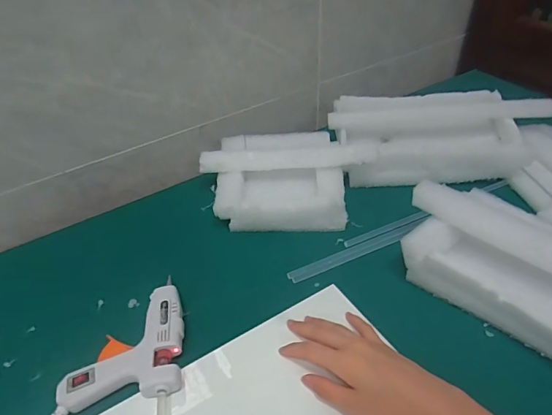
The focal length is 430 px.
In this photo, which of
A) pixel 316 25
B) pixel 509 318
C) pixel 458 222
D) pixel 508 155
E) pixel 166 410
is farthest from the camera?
pixel 316 25

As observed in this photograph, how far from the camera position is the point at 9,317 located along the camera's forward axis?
466 mm

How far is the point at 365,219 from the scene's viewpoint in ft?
2.011

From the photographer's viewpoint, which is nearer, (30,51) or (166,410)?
(166,410)

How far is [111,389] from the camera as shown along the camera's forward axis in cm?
38.7

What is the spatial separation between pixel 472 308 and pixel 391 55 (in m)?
0.563

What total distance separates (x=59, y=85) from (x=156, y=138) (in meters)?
0.148

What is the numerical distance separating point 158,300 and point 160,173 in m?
0.285

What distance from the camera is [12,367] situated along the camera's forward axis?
0.424m

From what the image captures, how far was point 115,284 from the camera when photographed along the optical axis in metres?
0.496

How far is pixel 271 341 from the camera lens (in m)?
0.425

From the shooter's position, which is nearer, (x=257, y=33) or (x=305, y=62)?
(x=257, y=33)

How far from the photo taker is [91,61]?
1.792ft

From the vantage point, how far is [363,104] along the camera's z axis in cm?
69.7

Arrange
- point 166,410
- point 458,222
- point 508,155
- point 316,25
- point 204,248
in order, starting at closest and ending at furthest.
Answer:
point 166,410, point 458,222, point 204,248, point 508,155, point 316,25

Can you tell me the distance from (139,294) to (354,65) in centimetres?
56.7

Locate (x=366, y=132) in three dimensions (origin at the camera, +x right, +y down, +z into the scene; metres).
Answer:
(0.144, -0.118, 0.674)

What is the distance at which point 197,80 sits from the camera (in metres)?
0.635

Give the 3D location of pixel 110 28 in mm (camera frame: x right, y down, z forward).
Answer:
(-208, -226, 536)

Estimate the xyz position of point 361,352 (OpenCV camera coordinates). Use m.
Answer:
(0.073, 0.124, 0.365)

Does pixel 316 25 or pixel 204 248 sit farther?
pixel 316 25

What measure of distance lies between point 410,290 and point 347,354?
0.150 meters

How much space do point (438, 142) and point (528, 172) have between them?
12.9cm
